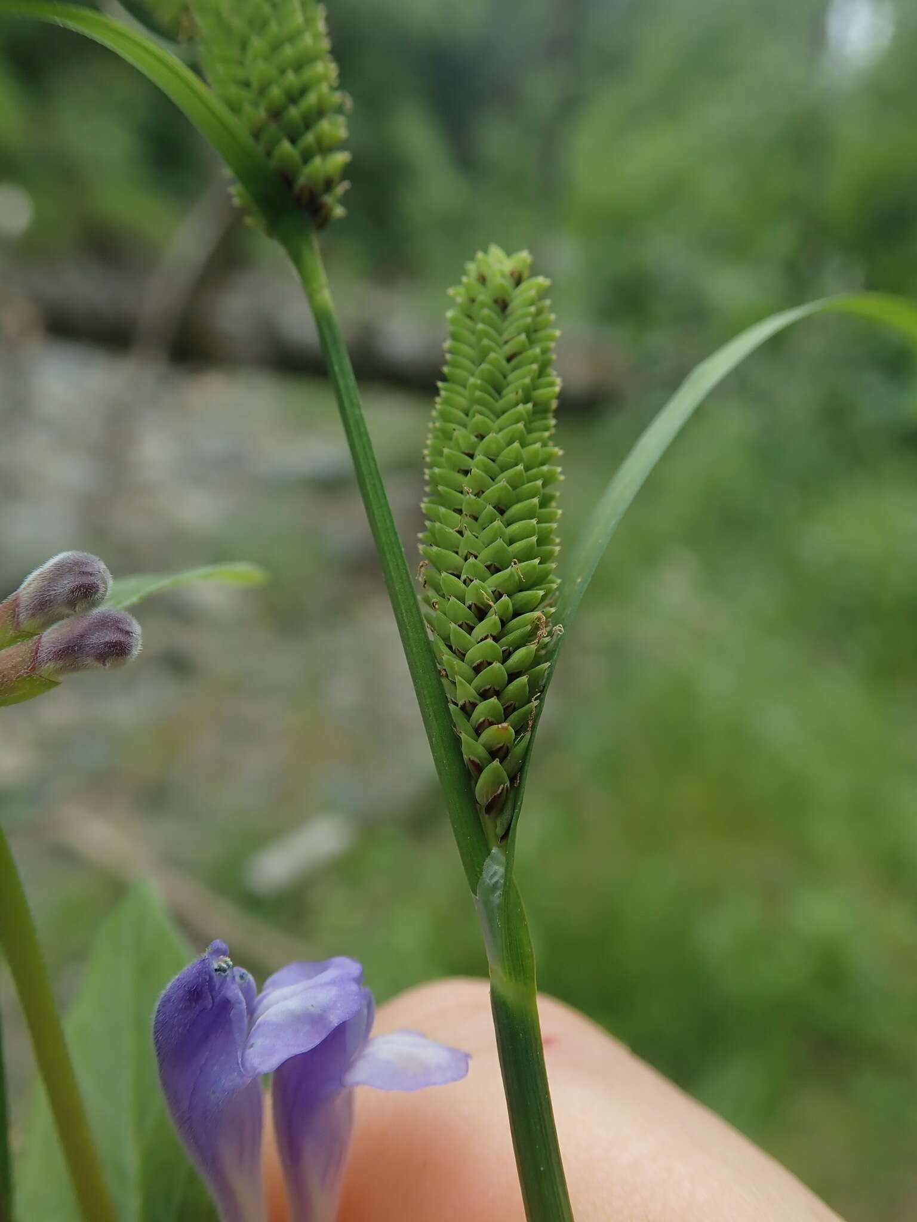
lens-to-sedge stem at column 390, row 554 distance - 5.7 centimetres
